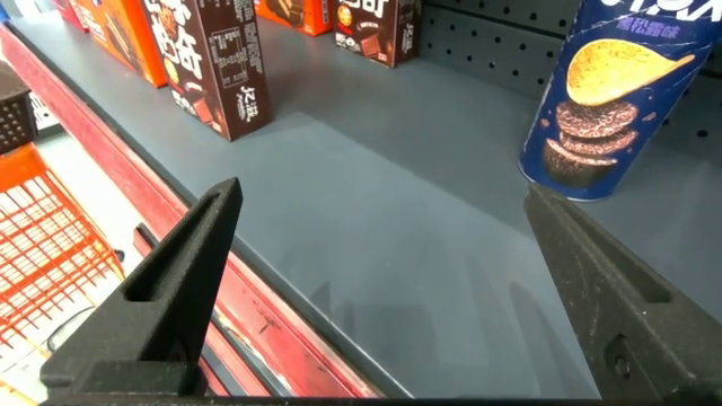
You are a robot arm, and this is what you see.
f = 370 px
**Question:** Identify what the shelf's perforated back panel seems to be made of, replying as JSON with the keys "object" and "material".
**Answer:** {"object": "perforated back panel", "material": "metal"}

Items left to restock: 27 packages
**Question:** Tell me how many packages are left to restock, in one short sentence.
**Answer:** There are 27 packages left to restock.

**Question:** Need depth of the blue chip can at (609, 102) from the camera.
**Answer:** 0.170 m

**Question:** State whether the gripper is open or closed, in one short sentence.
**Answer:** The gripper is open.

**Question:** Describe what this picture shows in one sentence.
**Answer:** A gripper's two dark jaws reach over a grey store shelf holding brown and orange snack boxes and a blue can of chips, with an orange basket off to the left.

**Question:** please estimate depth for the surface at (642, 45)
**Answer:** 0.152 m

